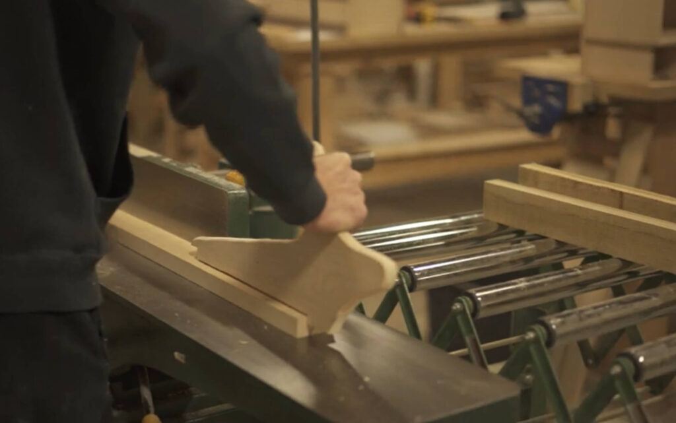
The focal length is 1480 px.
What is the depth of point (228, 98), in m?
1.662
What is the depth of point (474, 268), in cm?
212.3
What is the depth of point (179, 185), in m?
2.245
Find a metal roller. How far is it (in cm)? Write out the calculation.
Pixel: (554, 286)
Edge pixels: (474, 303), (660, 272)
Size in the image = √((660 - 474)² + (303 - 272)²) = 189 px
Real size ≈ 26.0 cm
Depth = focal length · real size / size in the image = 1480 · 26.0 / 189 = 203.6 cm
